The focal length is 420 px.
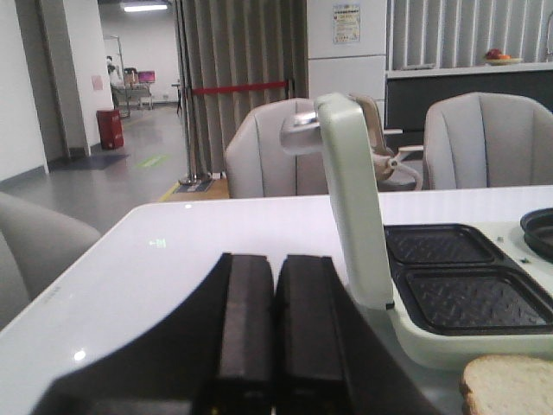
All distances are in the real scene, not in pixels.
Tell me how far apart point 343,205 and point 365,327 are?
24.4 centimetres

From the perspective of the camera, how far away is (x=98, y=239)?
76.0 cm

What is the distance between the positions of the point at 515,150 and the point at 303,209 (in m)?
0.723

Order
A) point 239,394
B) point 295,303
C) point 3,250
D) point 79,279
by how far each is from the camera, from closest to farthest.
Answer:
point 239,394 < point 295,303 < point 79,279 < point 3,250

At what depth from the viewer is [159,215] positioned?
2.825 ft

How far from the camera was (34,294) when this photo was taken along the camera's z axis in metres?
0.687

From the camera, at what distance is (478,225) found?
57.3cm

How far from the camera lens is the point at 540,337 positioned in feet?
1.138

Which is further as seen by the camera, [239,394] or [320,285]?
[320,285]

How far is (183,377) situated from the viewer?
68 millimetres

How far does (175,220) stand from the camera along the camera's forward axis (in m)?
0.833

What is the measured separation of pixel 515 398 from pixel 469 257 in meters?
0.203

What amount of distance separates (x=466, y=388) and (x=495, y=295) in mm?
129

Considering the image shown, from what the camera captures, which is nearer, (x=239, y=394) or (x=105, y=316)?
(x=239, y=394)

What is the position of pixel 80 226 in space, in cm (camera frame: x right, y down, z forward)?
(-34.5, 6.5, 75.3)

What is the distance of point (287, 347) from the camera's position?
79 millimetres

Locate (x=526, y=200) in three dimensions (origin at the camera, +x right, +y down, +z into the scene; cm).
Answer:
(48.6, 2.0, 83.9)

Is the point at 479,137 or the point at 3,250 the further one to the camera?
the point at 479,137

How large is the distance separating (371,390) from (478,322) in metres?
0.360

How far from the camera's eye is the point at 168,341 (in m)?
0.077

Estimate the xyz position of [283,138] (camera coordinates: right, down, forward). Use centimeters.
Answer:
(0.6, -4.5, 37.7)

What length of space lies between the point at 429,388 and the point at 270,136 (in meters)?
0.940

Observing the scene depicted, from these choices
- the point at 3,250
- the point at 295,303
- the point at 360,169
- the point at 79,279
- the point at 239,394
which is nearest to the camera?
the point at 239,394
